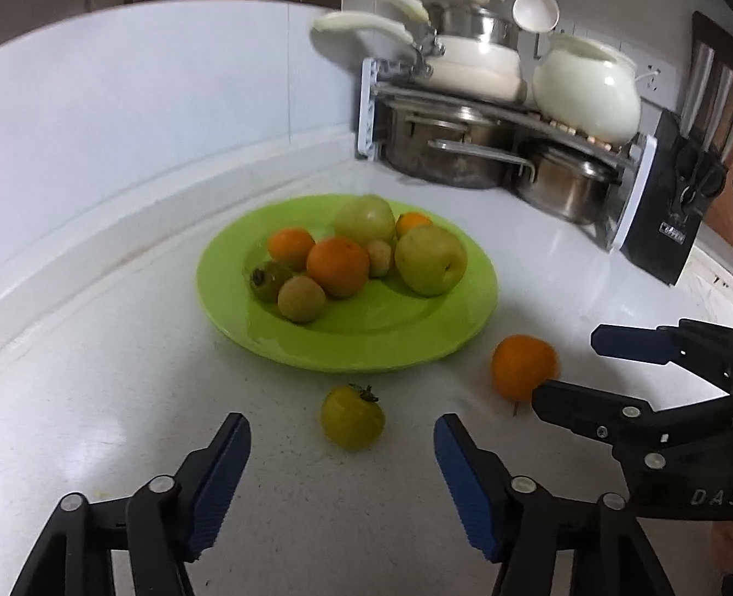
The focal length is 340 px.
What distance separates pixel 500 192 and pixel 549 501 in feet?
1.542

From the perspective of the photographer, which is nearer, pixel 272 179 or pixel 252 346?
pixel 252 346

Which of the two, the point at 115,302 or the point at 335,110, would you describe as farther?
the point at 335,110

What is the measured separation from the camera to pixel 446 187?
43.8cm

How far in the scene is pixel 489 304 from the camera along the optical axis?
212 mm

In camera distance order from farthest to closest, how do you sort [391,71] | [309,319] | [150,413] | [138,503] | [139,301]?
1. [391,71]
2. [139,301]
3. [309,319]
4. [150,413]
5. [138,503]

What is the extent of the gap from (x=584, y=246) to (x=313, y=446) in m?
0.394

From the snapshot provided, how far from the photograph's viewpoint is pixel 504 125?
37.8 cm

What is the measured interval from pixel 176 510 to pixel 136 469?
0.098m

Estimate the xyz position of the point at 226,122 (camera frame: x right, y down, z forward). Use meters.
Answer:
(-0.146, -0.195, 0.306)

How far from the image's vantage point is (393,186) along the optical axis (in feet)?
1.365

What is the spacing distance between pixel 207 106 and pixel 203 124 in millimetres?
20

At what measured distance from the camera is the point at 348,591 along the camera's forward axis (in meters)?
0.094

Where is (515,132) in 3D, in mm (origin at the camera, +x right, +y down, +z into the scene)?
(221, -246, 417)

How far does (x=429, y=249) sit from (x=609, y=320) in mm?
188

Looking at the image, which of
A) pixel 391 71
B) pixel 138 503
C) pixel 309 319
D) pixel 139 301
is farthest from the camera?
pixel 391 71

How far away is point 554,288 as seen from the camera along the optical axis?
0.272 m

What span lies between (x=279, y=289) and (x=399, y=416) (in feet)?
0.344

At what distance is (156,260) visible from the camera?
26.0cm

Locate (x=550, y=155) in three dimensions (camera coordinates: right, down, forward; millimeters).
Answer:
(250, -198, 378)

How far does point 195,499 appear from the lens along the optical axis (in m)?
0.061

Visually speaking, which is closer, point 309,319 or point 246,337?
point 246,337

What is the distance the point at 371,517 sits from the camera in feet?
0.396
